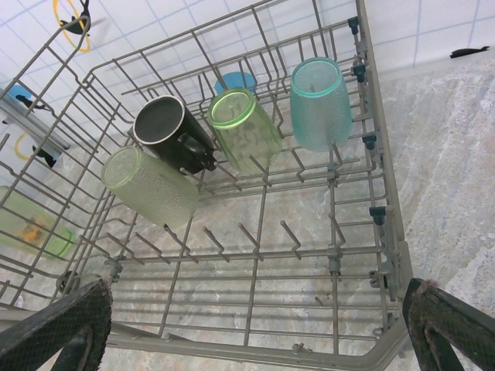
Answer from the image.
Name the side of the teal tumbler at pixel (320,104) where the black mug isn't, left or right.
right
If the teal tumbler were removed, would the number of items to the right of the gripper, from the camera's view, go down?
yes
In normalised coordinates running from -1 at the right edge to +1 at the left edge, is the black mug's horizontal coordinate negative or positive?
positive
